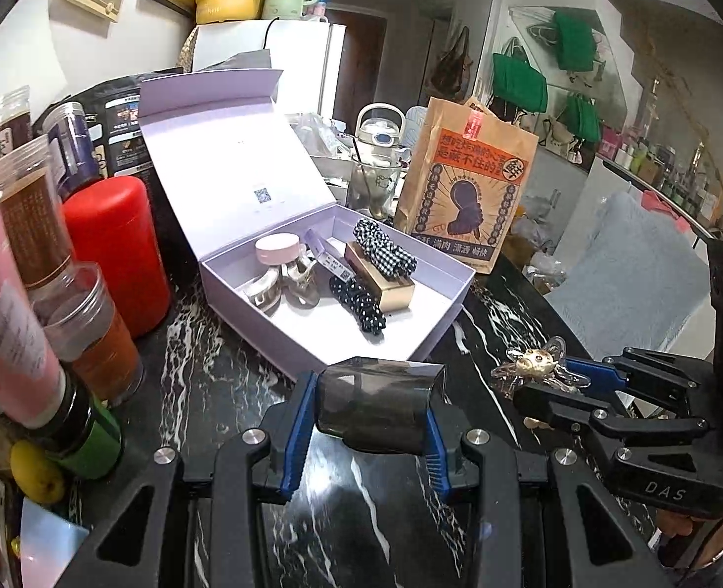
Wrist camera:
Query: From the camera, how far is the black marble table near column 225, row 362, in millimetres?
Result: Its depth is about 266 millimetres.
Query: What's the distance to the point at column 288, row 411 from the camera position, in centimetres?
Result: Approximately 9.1 centimetres.
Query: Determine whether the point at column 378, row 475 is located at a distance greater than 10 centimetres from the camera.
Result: Yes.
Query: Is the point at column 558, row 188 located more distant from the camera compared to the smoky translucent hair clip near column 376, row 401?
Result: Yes.
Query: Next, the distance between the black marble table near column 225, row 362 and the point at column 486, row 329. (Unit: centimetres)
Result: I get 30.3 centimetres.
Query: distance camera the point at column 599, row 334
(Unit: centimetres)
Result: The depth is 67.2 centimetres.
